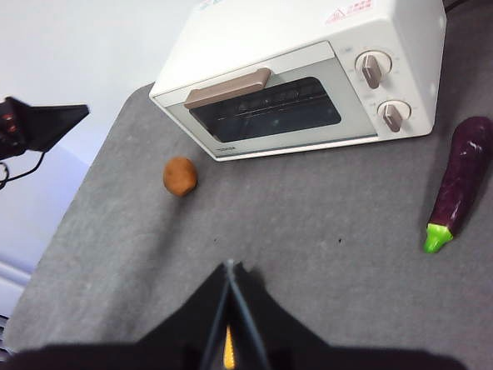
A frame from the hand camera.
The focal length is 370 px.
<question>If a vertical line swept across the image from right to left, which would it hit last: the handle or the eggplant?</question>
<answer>The handle.</answer>
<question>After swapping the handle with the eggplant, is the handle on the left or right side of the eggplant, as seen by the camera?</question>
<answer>Right.</answer>
